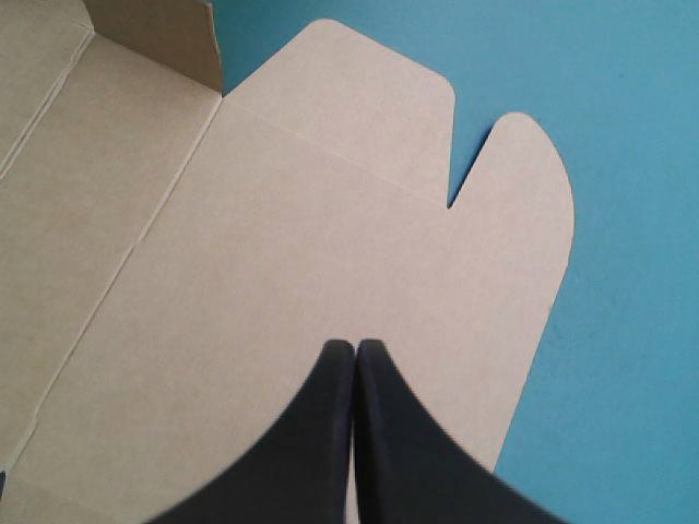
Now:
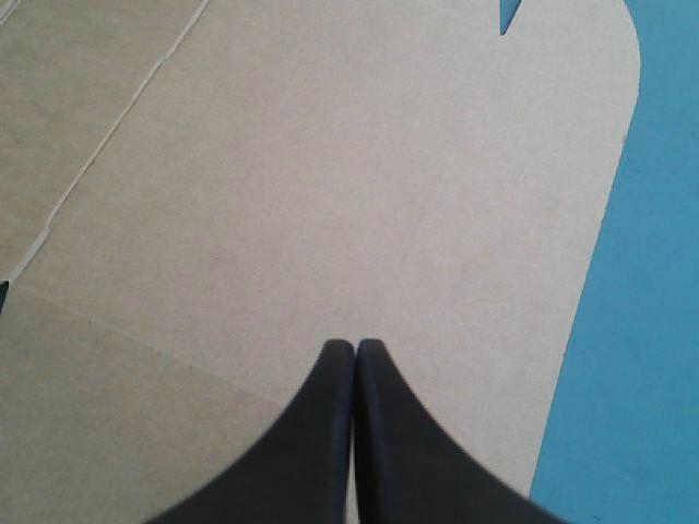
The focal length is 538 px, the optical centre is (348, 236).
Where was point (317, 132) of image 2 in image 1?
[276, 313]
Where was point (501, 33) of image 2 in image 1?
[448, 206]
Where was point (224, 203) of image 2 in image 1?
[191, 388]
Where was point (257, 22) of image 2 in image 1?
[223, 201]
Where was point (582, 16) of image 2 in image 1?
[525, 185]
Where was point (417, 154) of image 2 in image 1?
[365, 331]
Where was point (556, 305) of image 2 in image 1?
hidden
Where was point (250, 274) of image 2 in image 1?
[214, 455]
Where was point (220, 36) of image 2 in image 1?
[188, 217]
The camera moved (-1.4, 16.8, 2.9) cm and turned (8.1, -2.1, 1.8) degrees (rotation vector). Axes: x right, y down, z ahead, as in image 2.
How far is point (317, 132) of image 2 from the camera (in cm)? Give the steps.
In image 1: (276, 313)
Lens distortion: small
With the camera's turn undone = (276, 313) rotated by (-8.1, 2.1, -1.8) degrees = (298, 394)
Disparity in y = 394 - 132 = 262 px
Pixels from centre = 394 - 236 = 158 px
Depth = (focal length × move down - pixels from centre × move ahead) / disparity = (538 × 16.8 - 158 × 2.9) / 262 = (9038.4 - 458.2) / 262 = 8580.2 / 262 = 32.7 cm
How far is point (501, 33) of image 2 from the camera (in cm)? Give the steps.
In image 1: (448, 206)
Lens distortion: small
With the camera's turn undone = (448, 206) rotated by (-8.1, 2.1, -1.8) degrees = (469, 279)
Disparity in y = 279 - 33 = 246 px
Pixels from centre = 279 - 236 = 43 px
Depth = (focal length × move down - pixels from centre × move ahead) / disparity = (538 × 16.8 - 43 × 2.9) / 246 = (9038.4 - 124.7) / 246 = 8913.7 / 246 = 36.2 cm
